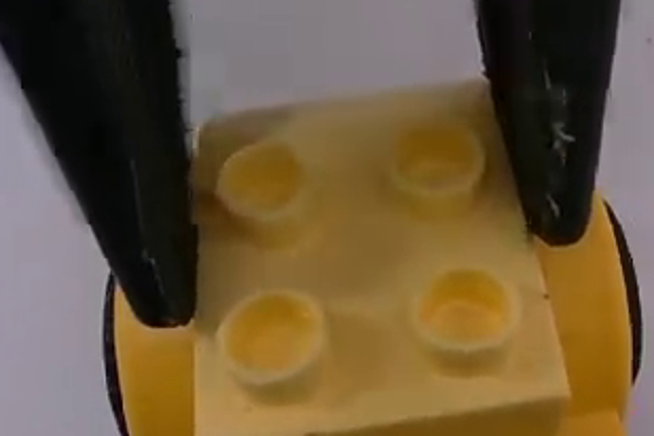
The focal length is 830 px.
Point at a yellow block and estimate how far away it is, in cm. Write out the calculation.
Position in the image: (382, 356)
Edges: (195, 320), (541, 273)
Apparent size = √((541 - 195)² + (320 - 273)²) = 349 px
Real size ≈ 3.3 cm
Distance = focal length · real size / apparent size = 830 · 3.3 / 349 = 7.8 cm
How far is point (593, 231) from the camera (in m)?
0.092
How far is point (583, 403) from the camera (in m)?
0.090
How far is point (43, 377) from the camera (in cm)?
11.8
